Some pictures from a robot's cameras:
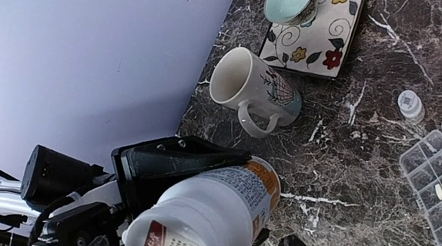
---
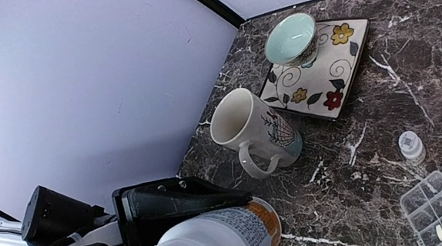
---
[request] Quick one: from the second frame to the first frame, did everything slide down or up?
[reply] up
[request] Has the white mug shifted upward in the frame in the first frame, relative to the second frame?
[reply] yes
